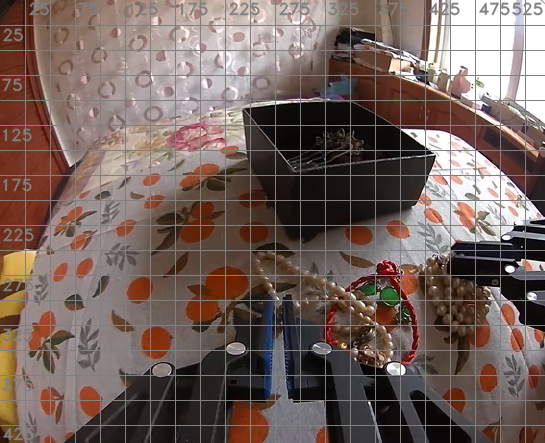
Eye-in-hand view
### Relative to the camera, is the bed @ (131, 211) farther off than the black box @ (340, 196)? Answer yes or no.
Yes.

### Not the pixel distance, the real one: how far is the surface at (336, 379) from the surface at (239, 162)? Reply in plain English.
The surface at (239, 162) lies at a distance from the surface at (336, 379) of about 22.5cm.

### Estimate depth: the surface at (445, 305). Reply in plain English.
The camera sees the surface at (445, 305) at a depth of 12.0cm.

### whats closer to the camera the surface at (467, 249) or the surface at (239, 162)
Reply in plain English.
For the surface at (467, 249) versus the surface at (239, 162), closer to the camera is the surface at (467, 249).

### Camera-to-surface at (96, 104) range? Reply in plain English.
In camera coordinates, the surface at (96, 104) has a depth of 136.7cm.

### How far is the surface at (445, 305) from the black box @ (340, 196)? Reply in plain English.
The straight-line distance between the surface at (445, 305) and the black box @ (340, 196) is 10.4cm.

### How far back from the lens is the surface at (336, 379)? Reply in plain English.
The camera is separated from the surface at (336, 379) by 5.8cm.

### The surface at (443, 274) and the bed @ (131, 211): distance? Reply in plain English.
Straight-line distance, the surface at (443, 274) to the bed @ (131, 211): 26.7cm.

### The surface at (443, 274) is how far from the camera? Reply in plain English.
The camera sees the surface at (443, 274) at a depth of 13.1cm.

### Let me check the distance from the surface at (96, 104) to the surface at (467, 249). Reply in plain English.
The surface at (467, 249) lies at a distance from the surface at (96, 104) of about 223.5cm.

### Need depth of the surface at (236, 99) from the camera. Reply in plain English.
The distance between the lens and the surface at (236, 99) is 186.3cm.

